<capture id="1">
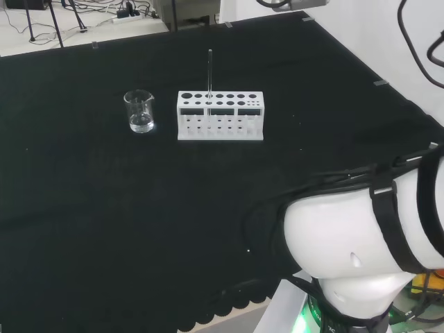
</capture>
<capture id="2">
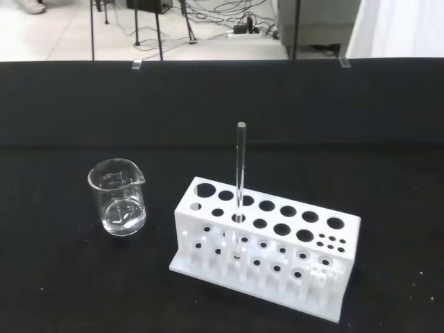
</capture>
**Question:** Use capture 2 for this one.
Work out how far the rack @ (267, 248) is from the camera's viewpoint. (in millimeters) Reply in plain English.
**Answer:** The rack @ (267, 248) sits 561 millimetres from the camera.

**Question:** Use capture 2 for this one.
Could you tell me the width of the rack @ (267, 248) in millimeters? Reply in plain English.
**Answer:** The rack @ (267, 248) is roughly 132 millimetres across.

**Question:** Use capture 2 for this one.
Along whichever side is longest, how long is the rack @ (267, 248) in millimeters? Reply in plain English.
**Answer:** Based on the photo, the length of the rack @ (267, 248) is estimated at 229 millimetres.

